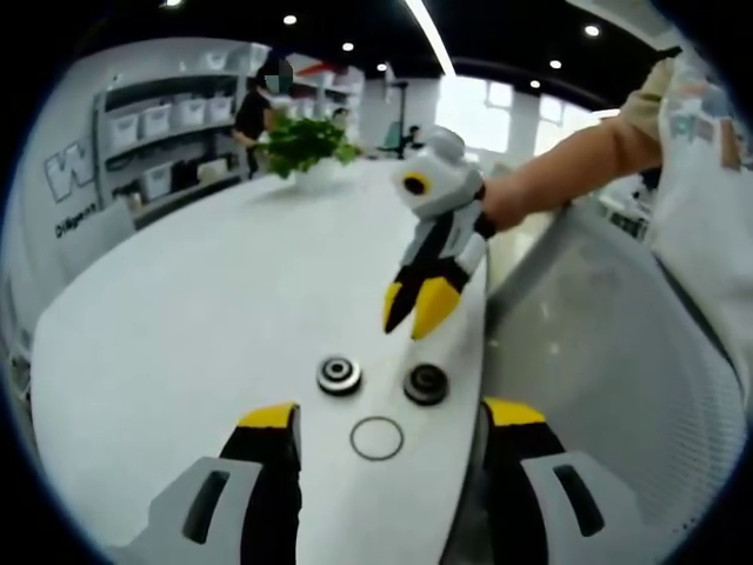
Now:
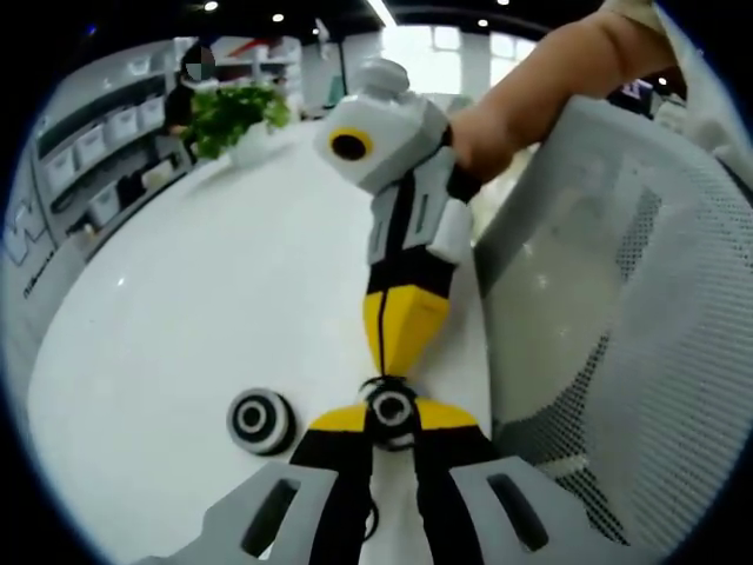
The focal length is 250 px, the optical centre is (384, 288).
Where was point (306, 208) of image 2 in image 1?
[370, 247]
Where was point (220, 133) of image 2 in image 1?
[295, 158]
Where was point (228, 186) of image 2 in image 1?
[296, 208]
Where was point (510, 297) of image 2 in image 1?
[505, 335]
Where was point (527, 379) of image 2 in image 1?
[507, 386]
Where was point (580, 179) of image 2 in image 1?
[562, 260]
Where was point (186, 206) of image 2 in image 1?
[255, 214]
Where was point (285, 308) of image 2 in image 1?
[356, 314]
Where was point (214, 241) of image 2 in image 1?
[292, 254]
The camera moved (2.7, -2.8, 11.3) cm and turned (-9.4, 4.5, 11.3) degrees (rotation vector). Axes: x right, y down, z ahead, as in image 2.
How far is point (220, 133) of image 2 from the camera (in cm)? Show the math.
Same point in image 1: (295, 158)
Lens distortion: too large to triangulate
Estimated depth: about 49.7 cm
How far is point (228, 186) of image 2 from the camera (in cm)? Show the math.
Same point in image 1: (296, 208)
Lens distortion: too large to triangulate
Estimated depth: about 49.8 cm
